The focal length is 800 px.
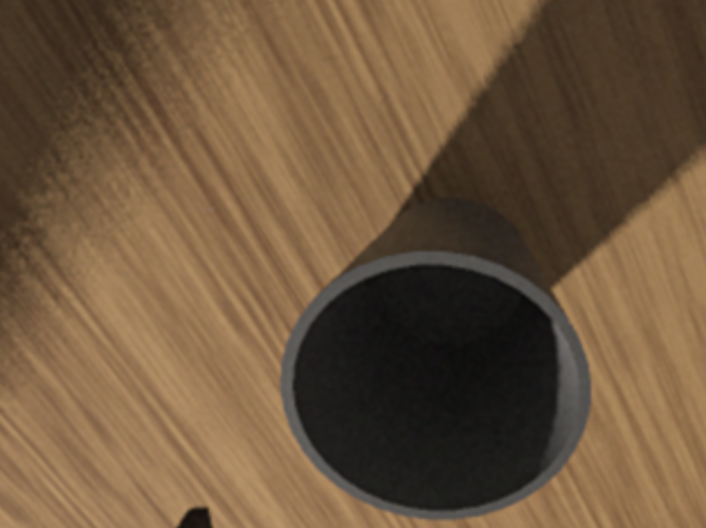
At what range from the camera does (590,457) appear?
281mm

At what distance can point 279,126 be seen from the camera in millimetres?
256

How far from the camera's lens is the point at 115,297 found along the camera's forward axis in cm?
28.8

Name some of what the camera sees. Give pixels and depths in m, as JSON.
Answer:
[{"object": "cup", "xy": [437, 369], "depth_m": 0.257}]

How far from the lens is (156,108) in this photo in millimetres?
261

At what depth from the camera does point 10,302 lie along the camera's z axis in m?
0.29

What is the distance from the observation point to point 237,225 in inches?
10.66
